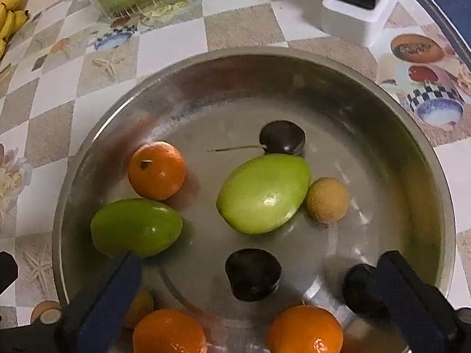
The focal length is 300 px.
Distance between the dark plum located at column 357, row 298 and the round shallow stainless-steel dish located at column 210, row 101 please Roughly 16.1 centimeters
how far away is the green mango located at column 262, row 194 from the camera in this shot Roughly 15.2 centimeters
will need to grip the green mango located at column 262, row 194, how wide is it Roughly 5.2 centimeters
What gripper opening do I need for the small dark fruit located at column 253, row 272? Roughly 2.8 centimeters
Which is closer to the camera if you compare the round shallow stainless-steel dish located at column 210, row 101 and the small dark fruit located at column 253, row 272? The small dark fruit
